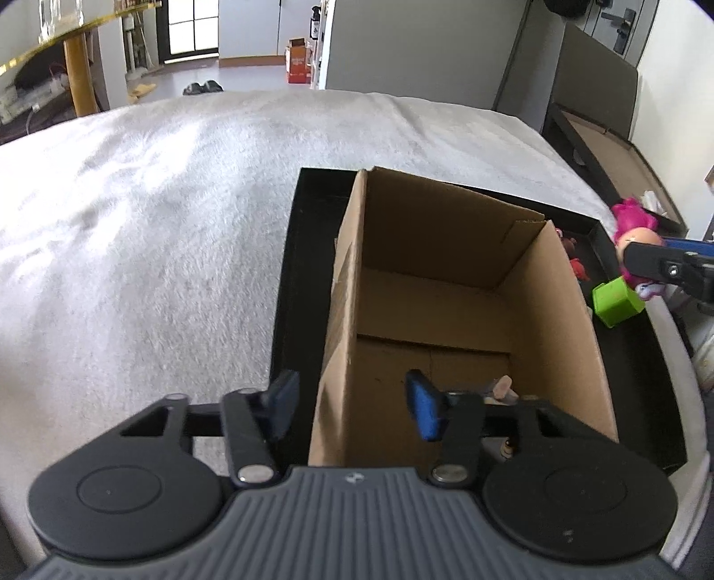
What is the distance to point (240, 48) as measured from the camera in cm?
194.7

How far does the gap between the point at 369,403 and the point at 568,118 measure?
0.84 meters

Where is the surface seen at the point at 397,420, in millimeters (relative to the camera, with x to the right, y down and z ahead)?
(28, 78, 199)

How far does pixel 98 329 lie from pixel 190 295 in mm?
90

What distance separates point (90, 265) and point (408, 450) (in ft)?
1.07

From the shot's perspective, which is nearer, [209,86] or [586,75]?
[586,75]

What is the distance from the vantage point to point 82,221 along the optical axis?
0.964ft

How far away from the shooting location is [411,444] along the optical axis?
0.624 feet

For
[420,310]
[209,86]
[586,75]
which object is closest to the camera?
[420,310]

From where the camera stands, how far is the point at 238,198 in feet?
1.10

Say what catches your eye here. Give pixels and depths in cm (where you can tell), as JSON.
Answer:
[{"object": "toy", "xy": [633, 222], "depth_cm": 14.8}, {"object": "green block", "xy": [617, 301], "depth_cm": 27.0}, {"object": "black tray", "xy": [290, 277]}, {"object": "white fuzzy cover", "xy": [156, 246], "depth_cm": 27.7}]

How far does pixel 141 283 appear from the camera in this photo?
0.25m

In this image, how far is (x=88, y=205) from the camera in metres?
0.31

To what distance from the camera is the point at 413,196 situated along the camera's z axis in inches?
8.23

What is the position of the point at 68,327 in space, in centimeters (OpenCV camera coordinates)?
(-24.9, 2.7, 21.1)

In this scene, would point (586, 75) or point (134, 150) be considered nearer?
point (134, 150)

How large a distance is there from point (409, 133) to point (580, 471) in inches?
21.75

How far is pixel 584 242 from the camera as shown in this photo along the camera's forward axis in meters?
0.38
